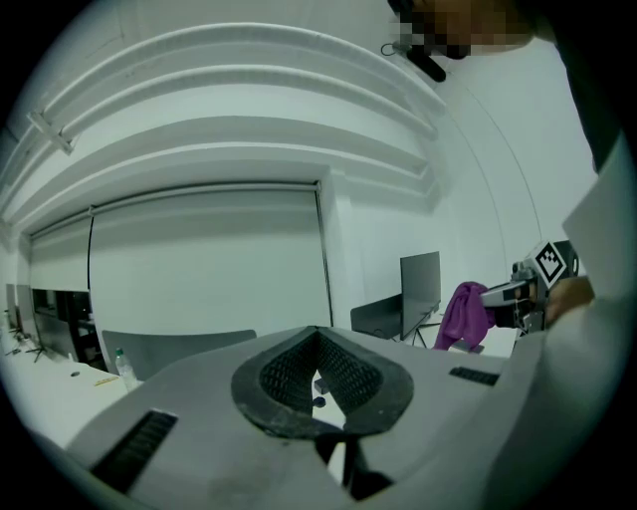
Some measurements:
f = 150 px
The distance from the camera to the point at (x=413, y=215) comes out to 41 in.
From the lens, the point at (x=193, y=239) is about 27 in away.
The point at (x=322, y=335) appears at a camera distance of 4 in.
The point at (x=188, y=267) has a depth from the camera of 26 in.
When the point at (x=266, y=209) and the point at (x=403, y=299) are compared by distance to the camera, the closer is the point at (x=403, y=299).
